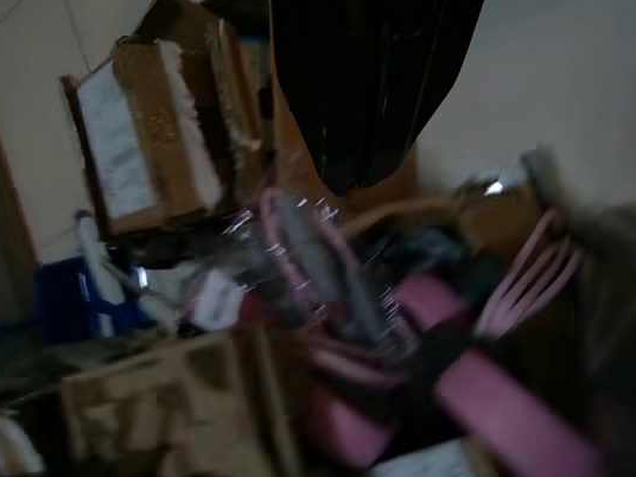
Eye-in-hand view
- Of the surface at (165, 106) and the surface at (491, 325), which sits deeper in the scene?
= surface at (165, 106)
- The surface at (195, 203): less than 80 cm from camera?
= Yes.
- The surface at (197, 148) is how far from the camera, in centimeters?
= 63.3
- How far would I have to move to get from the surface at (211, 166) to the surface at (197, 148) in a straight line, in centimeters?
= 3.0
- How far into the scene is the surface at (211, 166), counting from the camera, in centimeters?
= 64.2
